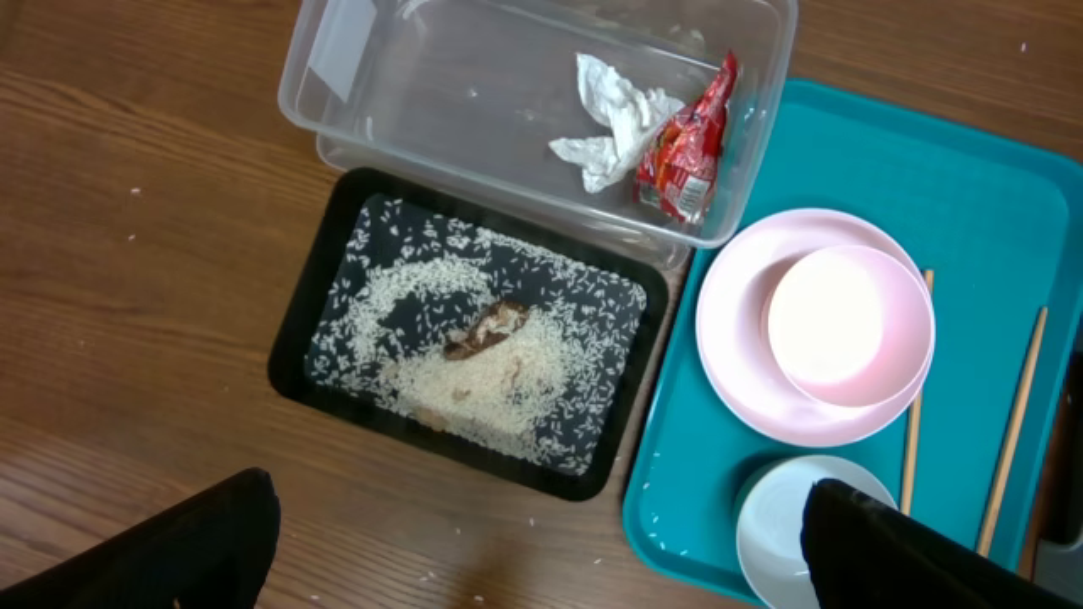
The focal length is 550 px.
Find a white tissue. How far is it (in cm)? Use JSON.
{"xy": [626, 110], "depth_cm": 43.2}
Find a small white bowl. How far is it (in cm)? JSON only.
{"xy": [852, 327], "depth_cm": 41.3}
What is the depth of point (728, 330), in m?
0.436
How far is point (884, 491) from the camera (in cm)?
41.8
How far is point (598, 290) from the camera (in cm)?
44.8
